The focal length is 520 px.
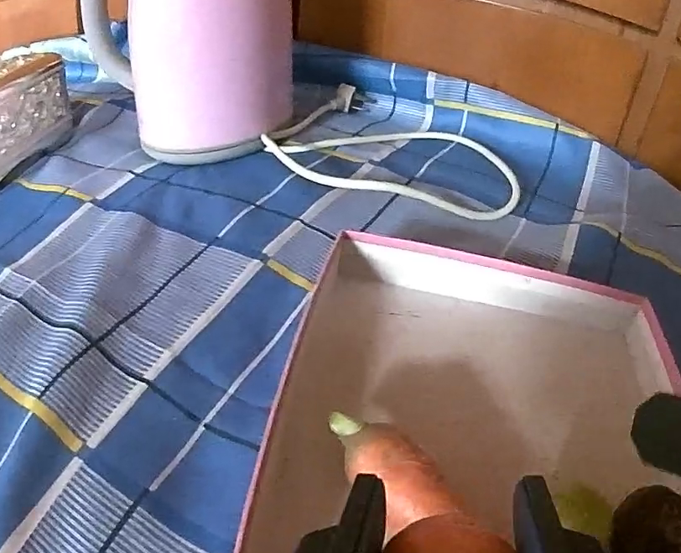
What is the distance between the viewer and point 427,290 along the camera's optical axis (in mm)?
293

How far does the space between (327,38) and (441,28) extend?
0.127m

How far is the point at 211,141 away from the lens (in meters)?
0.411

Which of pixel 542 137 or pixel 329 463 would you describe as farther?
pixel 542 137

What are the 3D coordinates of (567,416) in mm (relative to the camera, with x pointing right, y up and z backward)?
(110, -68, -228)

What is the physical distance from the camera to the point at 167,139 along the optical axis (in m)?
0.411

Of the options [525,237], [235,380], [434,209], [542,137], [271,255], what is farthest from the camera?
[542,137]

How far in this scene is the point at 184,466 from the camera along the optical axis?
20.2cm

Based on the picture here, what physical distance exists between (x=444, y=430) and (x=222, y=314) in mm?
133

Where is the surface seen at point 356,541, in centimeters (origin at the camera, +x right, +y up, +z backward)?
(0.2, -4.9, -8.8)

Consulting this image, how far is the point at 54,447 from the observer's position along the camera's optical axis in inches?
7.83

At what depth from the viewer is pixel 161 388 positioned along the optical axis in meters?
0.233

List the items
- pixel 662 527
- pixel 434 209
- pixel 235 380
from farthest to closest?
pixel 434 209, pixel 235 380, pixel 662 527

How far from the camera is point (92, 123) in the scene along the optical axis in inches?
19.95

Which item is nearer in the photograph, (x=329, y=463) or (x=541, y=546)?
(x=541, y=546)

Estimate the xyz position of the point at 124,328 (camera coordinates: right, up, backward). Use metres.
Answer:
(-0.118, -0.024, -0.262)

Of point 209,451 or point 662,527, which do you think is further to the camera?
point 209,451

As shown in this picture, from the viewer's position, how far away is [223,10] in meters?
0.356

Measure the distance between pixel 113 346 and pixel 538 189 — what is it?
1.162ft

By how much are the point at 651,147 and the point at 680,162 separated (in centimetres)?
3.5

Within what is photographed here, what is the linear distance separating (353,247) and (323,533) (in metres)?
0.205

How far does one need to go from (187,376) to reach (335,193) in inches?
7.46

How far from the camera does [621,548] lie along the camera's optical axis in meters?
0.160
